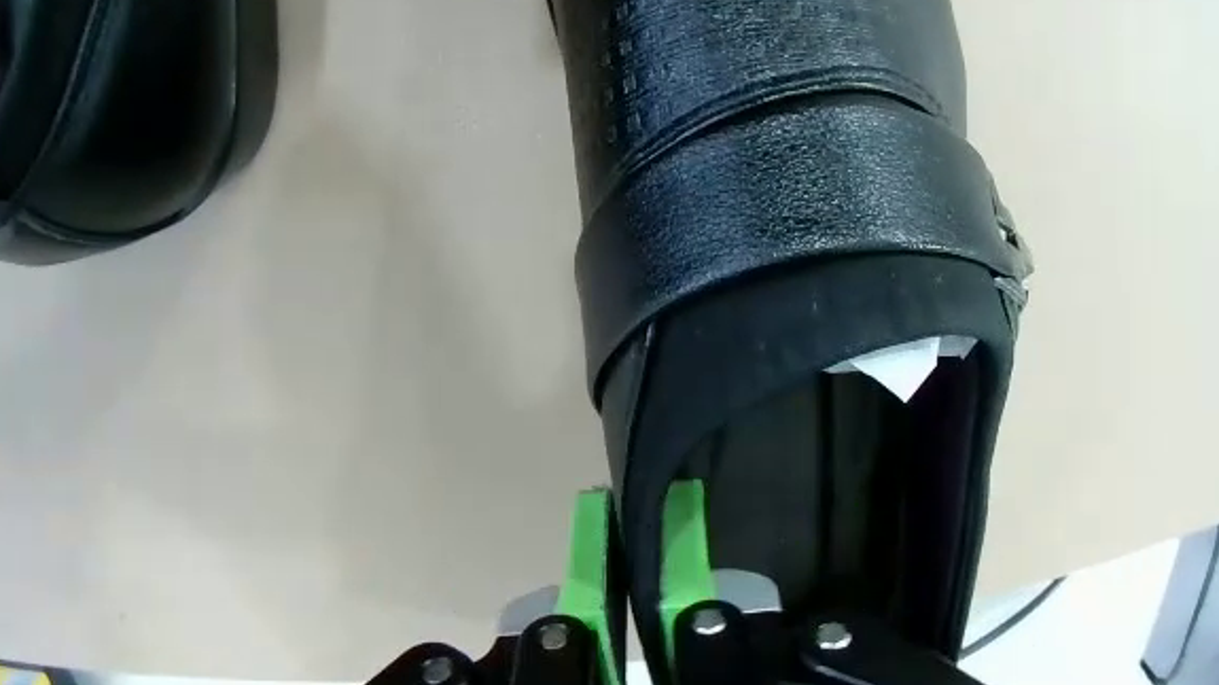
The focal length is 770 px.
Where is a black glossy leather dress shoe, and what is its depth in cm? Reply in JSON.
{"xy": [798, 217], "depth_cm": 9.7}
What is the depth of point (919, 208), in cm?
9.7
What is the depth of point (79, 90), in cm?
9.3
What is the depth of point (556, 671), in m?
0.09
